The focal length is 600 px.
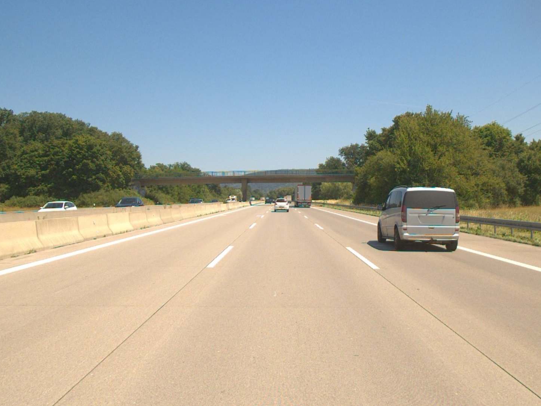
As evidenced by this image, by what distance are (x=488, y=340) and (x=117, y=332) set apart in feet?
13.5

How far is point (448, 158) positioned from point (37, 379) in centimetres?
7098

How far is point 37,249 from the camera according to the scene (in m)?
16.9

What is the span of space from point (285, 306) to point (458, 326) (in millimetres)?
2497

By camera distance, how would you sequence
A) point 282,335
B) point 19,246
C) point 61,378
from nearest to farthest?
point 61,378 < point 282,335 < point 19,246

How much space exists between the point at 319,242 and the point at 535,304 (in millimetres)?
12695

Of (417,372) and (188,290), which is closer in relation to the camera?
(417,372)

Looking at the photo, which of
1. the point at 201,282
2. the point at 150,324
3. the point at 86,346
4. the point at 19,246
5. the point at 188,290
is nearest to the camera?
the point at 86,346

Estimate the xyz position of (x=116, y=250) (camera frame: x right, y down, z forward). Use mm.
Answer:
(-4442, 1307, 17644)

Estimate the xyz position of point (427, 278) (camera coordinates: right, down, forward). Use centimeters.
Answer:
(307, 141, 1164)

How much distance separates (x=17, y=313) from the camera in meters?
8.05

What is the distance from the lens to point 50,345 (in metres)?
6.38

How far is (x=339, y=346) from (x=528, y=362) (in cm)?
183

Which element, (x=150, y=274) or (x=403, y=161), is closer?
(x=150, y=274)

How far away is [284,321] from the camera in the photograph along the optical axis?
7.52 metres

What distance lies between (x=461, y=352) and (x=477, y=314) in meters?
2.12

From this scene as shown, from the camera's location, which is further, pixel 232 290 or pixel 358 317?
pixel 232 290

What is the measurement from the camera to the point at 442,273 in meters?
12.4

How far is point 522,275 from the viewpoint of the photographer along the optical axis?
1214 cm

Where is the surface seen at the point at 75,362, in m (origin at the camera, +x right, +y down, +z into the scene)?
(-1.78, 1.39, 5.60)

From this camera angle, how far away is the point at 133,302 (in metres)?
8.87

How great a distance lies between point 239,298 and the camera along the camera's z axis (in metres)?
9.20

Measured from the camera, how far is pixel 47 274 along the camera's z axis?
1216 cm
